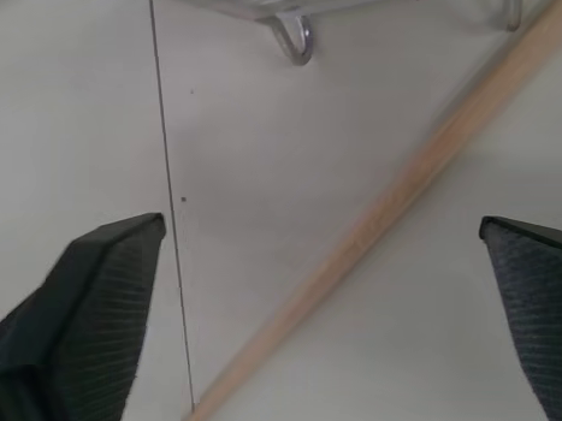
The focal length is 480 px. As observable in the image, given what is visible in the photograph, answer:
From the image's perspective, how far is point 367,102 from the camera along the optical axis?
13.6 centimetres

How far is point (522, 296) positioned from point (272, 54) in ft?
0.33

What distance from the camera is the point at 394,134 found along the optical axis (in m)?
0.14

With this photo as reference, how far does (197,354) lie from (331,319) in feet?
0.23

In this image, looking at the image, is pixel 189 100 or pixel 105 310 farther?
pixel 189 100

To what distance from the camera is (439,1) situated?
0.397ft

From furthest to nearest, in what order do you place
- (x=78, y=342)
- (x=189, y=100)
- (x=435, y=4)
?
(x=189, y=100)
(x=435, y=4)
(x=78, y=342)

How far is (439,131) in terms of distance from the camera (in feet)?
0.42

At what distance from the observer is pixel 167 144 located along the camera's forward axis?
0.18m

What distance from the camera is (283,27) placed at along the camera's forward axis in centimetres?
13.8

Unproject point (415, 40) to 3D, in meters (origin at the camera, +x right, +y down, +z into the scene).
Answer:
(0.036, -0.046, 0.126)

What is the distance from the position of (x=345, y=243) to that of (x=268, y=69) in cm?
6.0

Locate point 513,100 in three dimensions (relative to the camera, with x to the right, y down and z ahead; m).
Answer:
(0.059, -0.028, 0.119)

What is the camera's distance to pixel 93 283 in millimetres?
68

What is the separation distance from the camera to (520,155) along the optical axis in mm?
121

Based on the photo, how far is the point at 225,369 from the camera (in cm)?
19.3

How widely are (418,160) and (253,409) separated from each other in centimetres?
11.9

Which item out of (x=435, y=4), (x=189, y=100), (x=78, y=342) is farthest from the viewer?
(x=189, y=100)

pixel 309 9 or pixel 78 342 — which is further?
pixel 309 9

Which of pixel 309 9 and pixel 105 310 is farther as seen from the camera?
pixel 309 9

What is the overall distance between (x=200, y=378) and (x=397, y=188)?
121 millimetres

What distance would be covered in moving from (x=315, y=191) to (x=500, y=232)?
0.210ft

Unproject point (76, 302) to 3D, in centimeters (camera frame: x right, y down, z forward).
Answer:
(-2.7, 1.2, 6.4)
